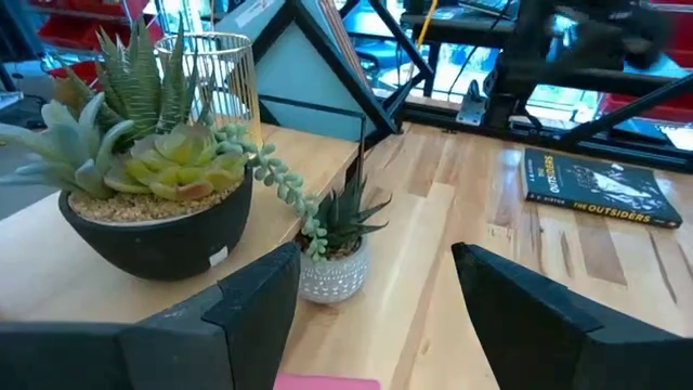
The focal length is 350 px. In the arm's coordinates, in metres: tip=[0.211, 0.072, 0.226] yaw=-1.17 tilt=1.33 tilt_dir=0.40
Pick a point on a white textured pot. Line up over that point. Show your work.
White textured pot: pixel (332, 280)
Spot straight below the gripper: below the picture
Gap right in the picture ≈ -0.030 m
Gap up in the picture ≈ 0.176 m
Picture right, in the arm's axes = (cos(yaw), sin(yaw)) = (cos(-1.17), sin(-1.17)) = (0.390, -0.921)
Picture up, in the arm's axes = (-sin(yaw), cos(yaw)) = (0.921, 0.390)
Move = gap right · picture right + gap up · picture up = -0.030 · (0.390, -0.921) + 0.176 · (0.921, 0.390) = (0.150, 0.096) m
New position = tip + move = (0.211, 0.072) + (0.150, 0.096) = (0.361, 0.168) m
Distance to move = √(0.150² + 0.096²) = 0.178 m
Lined up before moving (within 0.02 m)? 0.178 ≥ 0.02, so no
